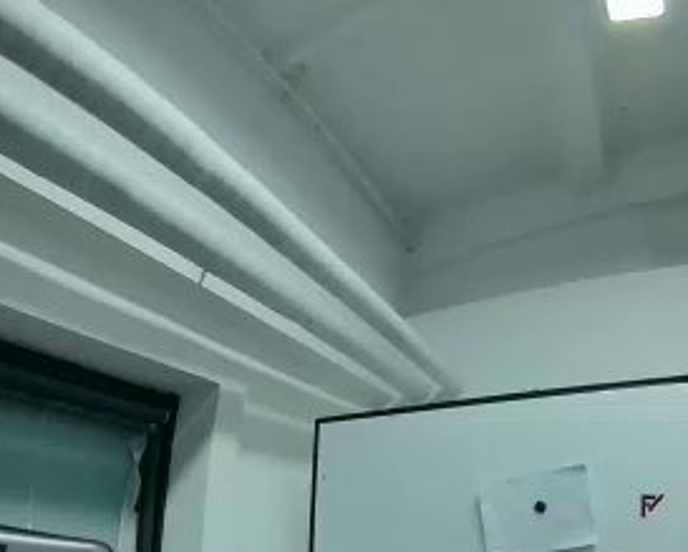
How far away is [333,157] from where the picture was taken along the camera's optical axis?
2236mm

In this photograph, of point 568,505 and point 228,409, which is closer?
point 568,505

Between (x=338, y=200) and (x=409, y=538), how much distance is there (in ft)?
5.695

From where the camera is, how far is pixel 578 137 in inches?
77.41

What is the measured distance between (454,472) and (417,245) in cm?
189.5

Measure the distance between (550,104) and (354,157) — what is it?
44.17 inches

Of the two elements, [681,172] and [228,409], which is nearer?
[228,409]

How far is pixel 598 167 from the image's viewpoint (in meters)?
2.079

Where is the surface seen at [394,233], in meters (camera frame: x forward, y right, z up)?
(2.636, 0.328, 0.290)

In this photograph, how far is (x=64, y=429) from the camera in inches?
43.16

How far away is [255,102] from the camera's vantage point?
1.830 m

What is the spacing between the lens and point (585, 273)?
1.880m

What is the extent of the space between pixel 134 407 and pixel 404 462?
0.961m

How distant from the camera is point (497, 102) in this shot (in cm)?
203.2

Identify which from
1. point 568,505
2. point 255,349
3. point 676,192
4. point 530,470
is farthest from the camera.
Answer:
point 676,192

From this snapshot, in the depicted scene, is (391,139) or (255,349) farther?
(391,139)

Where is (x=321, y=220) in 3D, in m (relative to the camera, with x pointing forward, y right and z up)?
(2.008, -0.112, 0.275)

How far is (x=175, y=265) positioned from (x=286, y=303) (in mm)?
354

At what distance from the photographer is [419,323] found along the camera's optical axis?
7.315 feet

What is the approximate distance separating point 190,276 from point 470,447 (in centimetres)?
98.5

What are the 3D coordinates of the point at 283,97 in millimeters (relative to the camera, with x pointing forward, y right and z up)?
(1997, -305, 893)

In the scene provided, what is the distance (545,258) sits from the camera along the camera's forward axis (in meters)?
2.073

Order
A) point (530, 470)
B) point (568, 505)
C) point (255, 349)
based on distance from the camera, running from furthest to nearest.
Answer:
point (255, 349) → point (530, 470) → point (568, 505)
